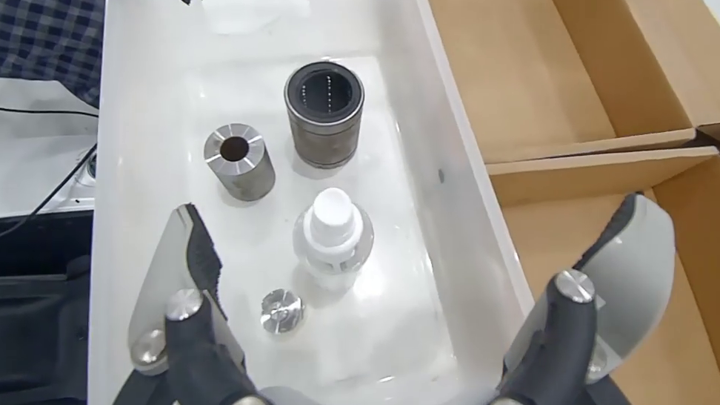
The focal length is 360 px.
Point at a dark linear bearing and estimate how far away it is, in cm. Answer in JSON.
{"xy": [324, 116], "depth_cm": 22.3}
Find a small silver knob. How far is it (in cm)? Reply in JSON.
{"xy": [281, 311], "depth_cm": 20.2}
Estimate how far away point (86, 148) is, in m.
0.49
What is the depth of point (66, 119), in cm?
55.0
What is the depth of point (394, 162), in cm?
29.8
